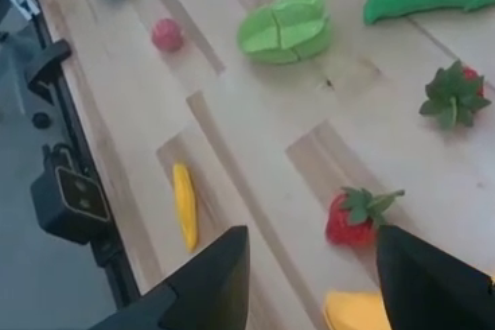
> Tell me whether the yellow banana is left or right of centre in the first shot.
right
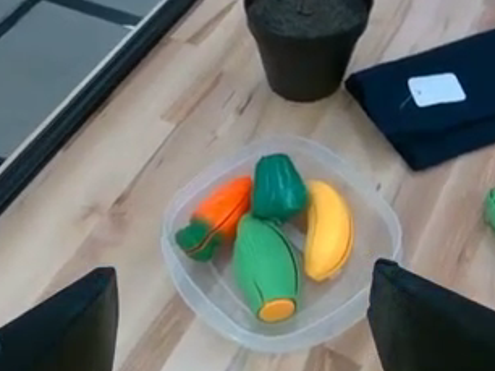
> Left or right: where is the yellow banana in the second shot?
right
